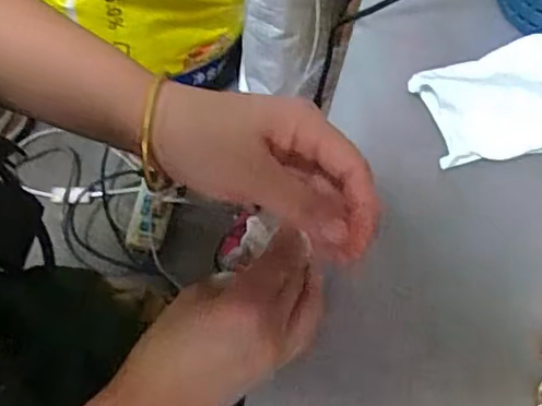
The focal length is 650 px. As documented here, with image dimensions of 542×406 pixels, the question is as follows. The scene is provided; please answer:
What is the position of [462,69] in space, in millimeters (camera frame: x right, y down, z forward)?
(150, -105, 493)

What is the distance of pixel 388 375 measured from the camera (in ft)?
1.368

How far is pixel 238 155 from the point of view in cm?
31.9

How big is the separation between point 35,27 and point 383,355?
0.278 meters

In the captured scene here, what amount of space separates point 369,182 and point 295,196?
0.124 feet

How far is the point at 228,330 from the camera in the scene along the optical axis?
349 millimetres

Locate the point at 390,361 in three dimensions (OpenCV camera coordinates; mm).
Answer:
(77, 100, 420)

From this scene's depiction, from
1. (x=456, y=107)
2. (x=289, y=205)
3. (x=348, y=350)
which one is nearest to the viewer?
(x=289, y=205)

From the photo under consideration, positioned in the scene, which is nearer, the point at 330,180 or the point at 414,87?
the point at 330,180

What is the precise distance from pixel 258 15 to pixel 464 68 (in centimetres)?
42.5

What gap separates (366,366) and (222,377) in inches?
4.31

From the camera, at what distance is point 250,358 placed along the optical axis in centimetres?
35.5

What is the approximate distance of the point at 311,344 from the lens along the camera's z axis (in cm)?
41.2

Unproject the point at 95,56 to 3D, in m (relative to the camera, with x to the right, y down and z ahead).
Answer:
(-0.085, -0.072, 0.322)

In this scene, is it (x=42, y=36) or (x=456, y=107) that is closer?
(x=42, y=36)

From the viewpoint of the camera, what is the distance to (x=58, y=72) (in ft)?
1.072

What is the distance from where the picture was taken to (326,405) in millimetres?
404

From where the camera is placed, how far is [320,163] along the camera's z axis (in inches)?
12.56

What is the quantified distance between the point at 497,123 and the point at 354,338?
19.1cm

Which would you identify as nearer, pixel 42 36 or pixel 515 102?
pixel 42 36

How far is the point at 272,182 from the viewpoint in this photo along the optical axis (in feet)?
1.042

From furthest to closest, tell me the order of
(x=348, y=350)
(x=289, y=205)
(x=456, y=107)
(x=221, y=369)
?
(x=456, y=107), (x=348, y=350), (x=221, y=369), (x=289, y=205)

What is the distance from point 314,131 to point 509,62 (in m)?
0.261
